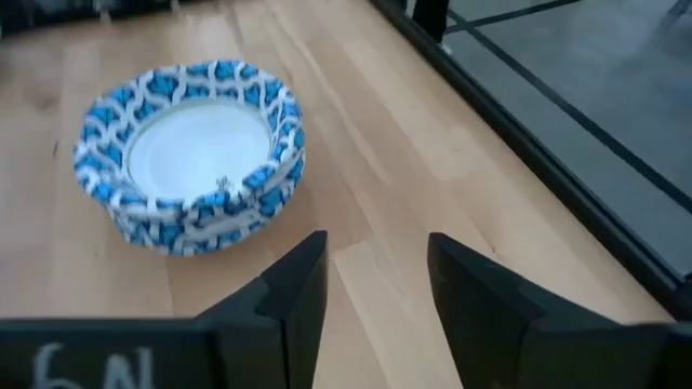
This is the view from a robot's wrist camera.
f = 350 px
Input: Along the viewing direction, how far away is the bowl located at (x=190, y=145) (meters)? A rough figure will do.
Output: Roughly 0.34 m
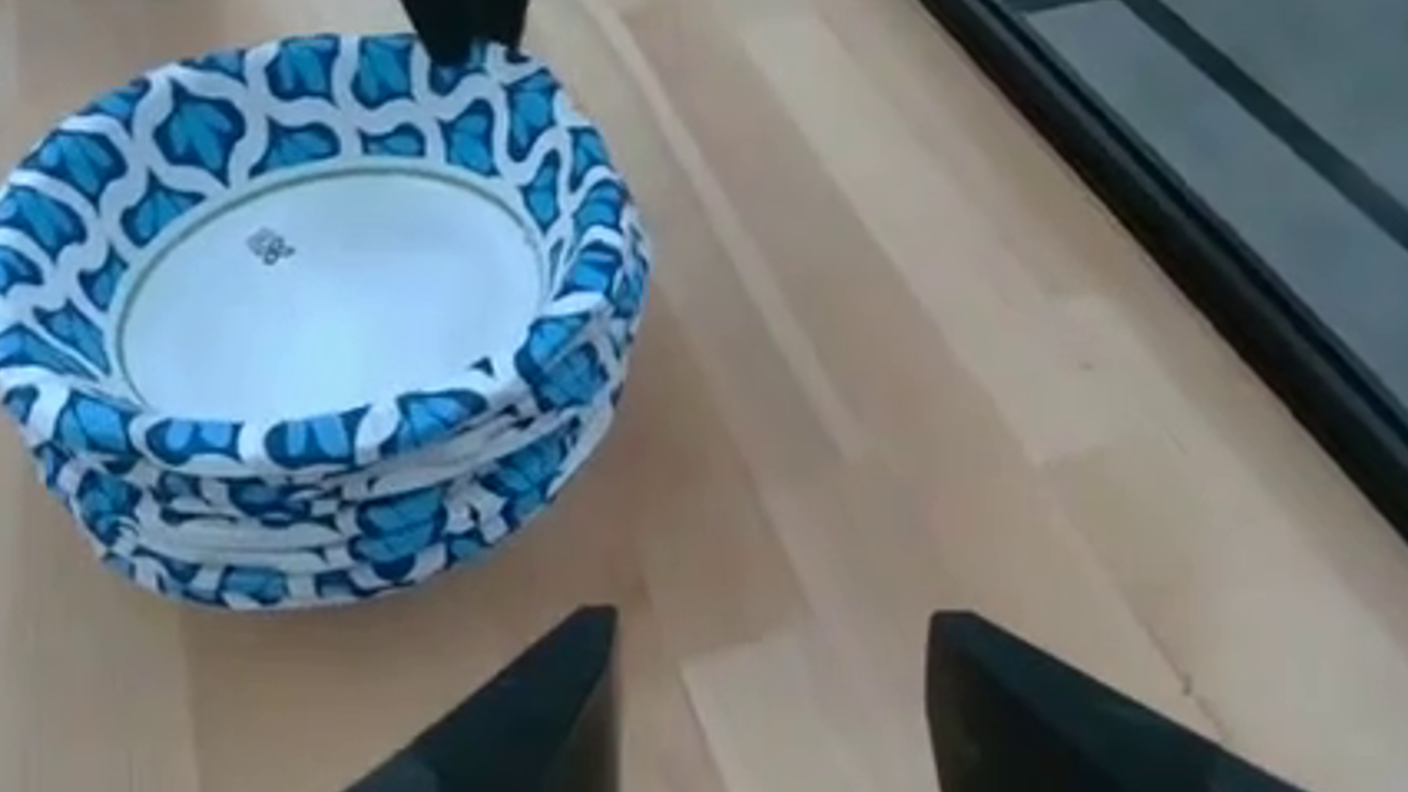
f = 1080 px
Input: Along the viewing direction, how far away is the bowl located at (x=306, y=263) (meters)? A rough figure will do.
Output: Roughly 0.35 m
